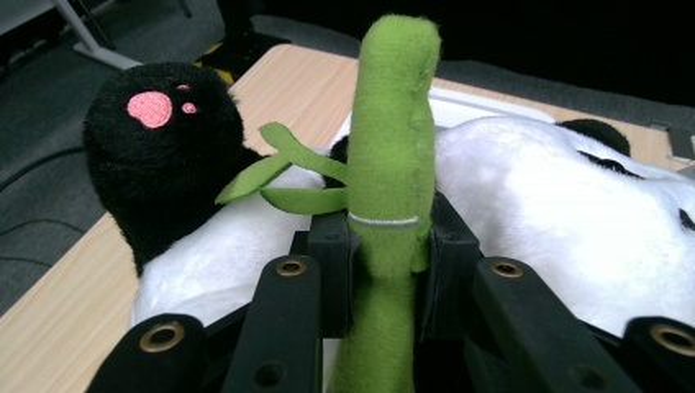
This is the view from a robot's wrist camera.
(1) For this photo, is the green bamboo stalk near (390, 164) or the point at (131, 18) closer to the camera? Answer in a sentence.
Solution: Of the green bamboo stalk near (390, 164) and the point at (131, 18), the shallower in depth is the green bamboo stalk near (390, 164).
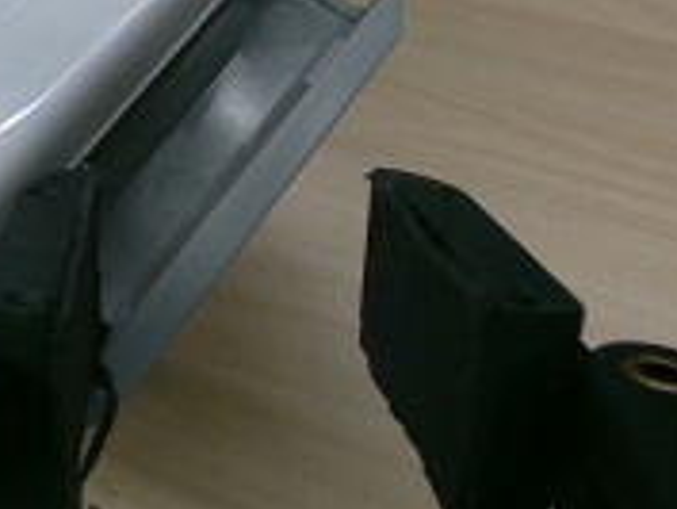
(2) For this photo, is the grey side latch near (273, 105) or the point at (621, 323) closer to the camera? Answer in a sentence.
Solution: Of the grey side latch near (273, 105) and the point at (621, 323), the shallower in depth is the grey side latch near (273, 105).
